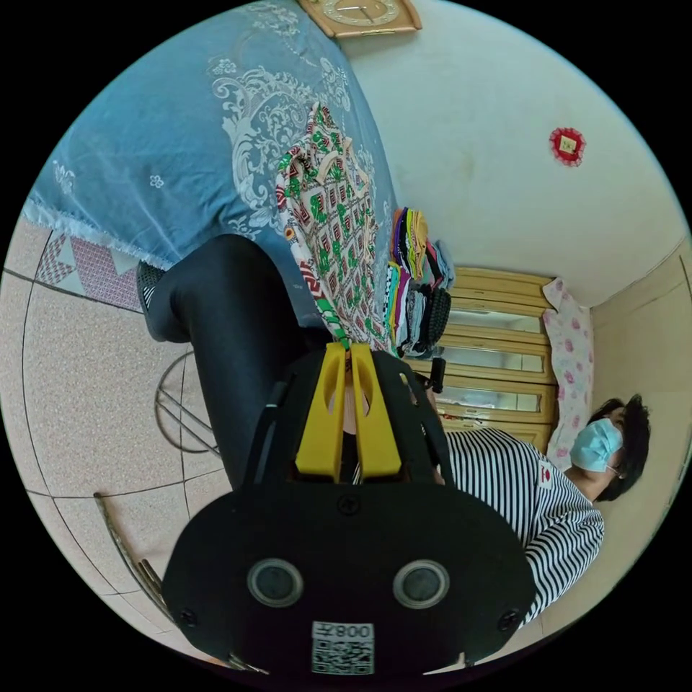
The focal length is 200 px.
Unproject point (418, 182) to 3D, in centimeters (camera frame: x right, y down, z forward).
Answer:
(56.6, -137.8, 125.1)

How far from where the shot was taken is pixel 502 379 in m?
2.00

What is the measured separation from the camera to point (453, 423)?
6.882ft

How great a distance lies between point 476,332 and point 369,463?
2618 mm

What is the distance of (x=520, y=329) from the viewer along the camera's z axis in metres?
1.97

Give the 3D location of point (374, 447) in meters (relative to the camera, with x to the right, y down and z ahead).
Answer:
(0.009, 0.035, 0.069)

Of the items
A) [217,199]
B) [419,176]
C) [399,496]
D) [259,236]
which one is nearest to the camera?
[399,496]

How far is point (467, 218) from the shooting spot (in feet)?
4.97

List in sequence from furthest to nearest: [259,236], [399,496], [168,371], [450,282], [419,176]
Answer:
1. [450,282]
2. [419,176]
3. [168,371]
4. [259,236]
5. [399,496]

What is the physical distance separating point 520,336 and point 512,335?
0.12 m

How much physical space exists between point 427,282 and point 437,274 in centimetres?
23.4

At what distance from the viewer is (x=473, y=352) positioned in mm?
2167

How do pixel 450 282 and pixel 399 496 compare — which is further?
pixel 450 282

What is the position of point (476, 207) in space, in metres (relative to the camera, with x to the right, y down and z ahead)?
(1.156, -1.295, 1.337)

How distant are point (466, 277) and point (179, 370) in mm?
2944

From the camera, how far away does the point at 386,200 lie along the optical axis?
1186 millimetres

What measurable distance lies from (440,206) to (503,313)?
4.882 ft

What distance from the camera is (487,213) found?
1.34 m

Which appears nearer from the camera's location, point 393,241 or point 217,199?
point 217,199

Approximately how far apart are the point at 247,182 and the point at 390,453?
1.355 ft

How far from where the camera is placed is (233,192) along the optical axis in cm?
24.0

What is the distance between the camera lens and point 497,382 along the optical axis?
2017 millimetres
